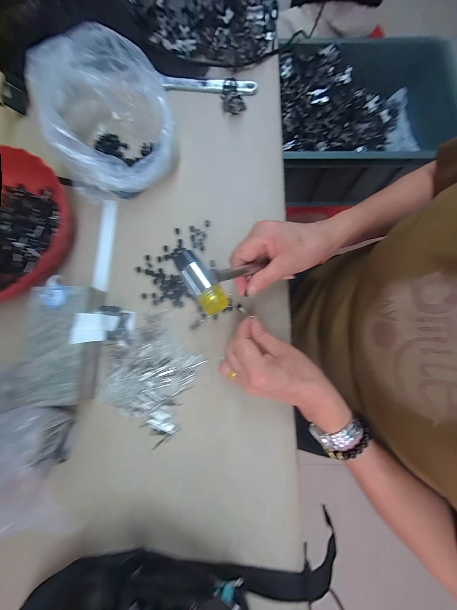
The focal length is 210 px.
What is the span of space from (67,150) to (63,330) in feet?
0.76

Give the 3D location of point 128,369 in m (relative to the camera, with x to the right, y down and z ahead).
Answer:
(-0.139, 0.089, 0.286)

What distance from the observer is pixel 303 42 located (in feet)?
1.68

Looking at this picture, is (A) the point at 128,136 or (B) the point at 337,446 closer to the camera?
(B) the point at 337,446

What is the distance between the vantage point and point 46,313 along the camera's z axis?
10.60 inches

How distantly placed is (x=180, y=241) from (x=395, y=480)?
15.19 inches

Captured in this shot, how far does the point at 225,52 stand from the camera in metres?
0.38

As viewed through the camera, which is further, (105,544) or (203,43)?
(203,43)

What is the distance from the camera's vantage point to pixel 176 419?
279 mm

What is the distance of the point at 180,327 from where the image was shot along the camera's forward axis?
0.30 meters

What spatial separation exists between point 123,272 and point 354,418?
0.36 m

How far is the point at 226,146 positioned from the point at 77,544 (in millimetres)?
623

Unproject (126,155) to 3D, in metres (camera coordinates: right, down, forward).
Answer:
(-0.177, -0.260, 0.359)

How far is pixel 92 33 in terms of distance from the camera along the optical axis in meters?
0.27

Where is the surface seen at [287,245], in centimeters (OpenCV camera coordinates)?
(6.2, -6.3, 21.8)

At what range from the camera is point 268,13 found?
0.38 metres

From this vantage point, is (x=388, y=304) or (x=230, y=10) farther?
(x=230, y=10)

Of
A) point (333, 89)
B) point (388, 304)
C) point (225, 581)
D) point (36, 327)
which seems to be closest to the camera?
point (388, 304)

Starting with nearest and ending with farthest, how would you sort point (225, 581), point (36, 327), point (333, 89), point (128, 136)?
1. point (225, 581)
2. point (36, 327)
3. point (128, 136)
4. point (333, 89)

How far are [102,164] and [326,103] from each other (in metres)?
0.52

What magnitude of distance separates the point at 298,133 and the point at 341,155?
0.14 m

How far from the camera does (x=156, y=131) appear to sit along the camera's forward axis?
1.154 ft

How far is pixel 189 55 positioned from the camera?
0.38 m
